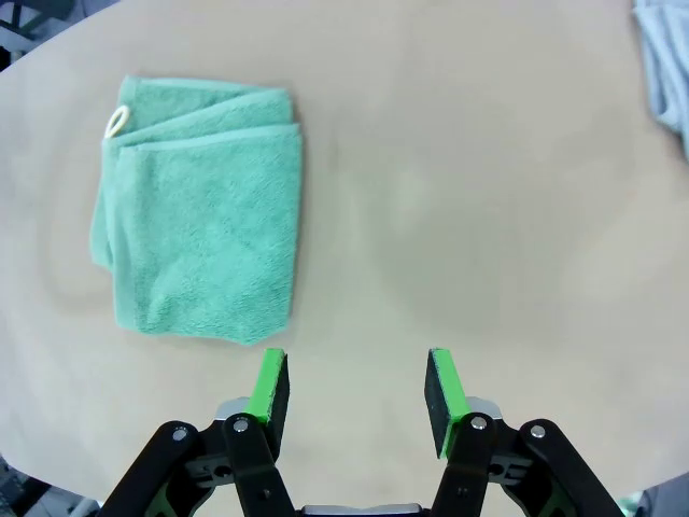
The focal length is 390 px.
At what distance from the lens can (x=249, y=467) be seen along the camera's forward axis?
0.086 m

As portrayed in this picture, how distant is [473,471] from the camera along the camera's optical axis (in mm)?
81

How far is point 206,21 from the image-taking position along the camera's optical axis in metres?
0.265

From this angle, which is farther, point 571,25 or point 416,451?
point 416,451

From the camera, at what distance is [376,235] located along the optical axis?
290mm

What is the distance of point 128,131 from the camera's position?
0.276 metres

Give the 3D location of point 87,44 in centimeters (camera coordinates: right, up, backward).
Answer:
(-25.3, 21.5, -27.6)

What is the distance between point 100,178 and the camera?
0.999 feet

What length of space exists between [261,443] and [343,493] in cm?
31.7

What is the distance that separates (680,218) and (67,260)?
592 mm

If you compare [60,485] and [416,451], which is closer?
[416,451]

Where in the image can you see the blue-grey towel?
(665,65)

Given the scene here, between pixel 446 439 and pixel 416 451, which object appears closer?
pixel 446 439

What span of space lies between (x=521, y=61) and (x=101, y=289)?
0.421 metres

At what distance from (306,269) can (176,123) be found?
155mm

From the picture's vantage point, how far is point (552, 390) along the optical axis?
0.993 ft

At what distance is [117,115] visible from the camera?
27.4 centimetres

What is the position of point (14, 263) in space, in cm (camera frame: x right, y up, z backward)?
(-39.4, 0.2, -34.2)
